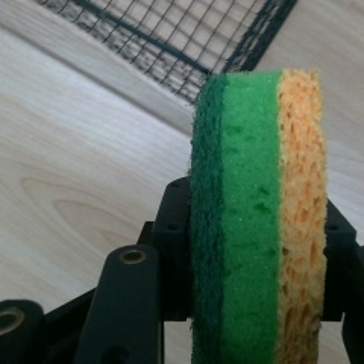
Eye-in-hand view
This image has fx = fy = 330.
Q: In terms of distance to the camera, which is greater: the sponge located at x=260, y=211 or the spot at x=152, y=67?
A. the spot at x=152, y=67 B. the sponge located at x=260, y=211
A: A
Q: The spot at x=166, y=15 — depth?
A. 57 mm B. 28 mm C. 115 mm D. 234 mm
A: D
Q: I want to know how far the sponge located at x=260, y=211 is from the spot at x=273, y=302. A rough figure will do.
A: 18 mm
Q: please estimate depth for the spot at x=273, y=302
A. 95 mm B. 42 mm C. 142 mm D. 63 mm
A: D
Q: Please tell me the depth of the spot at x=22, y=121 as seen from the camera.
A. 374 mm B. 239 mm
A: B
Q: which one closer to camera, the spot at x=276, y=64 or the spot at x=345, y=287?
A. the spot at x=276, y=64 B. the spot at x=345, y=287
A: B
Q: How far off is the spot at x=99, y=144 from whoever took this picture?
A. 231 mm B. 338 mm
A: A
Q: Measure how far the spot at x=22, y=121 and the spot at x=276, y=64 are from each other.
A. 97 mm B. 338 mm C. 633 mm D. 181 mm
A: D
